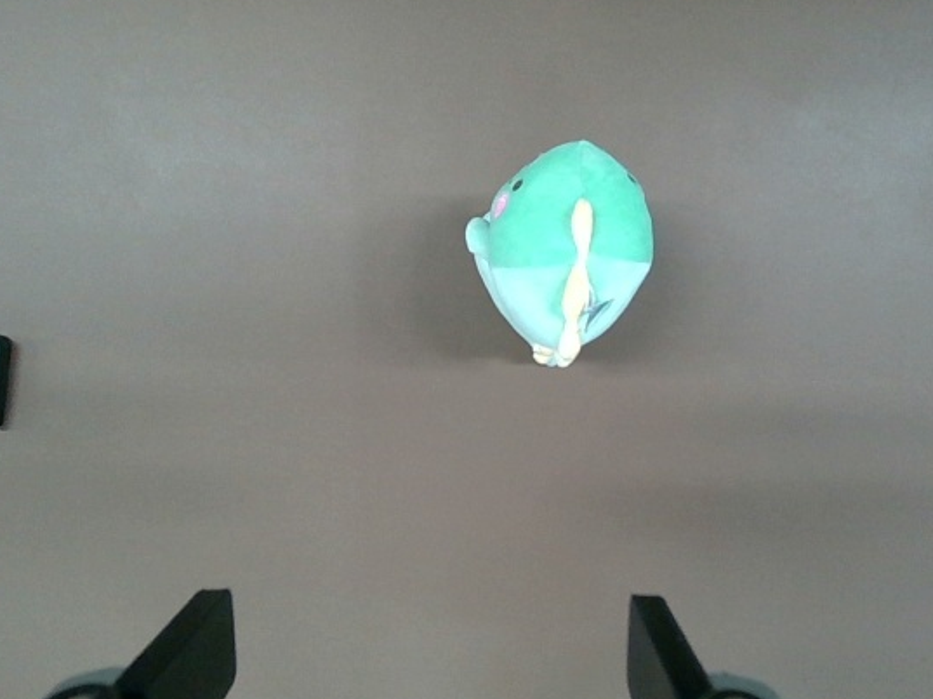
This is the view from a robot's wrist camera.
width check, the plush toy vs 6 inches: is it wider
no

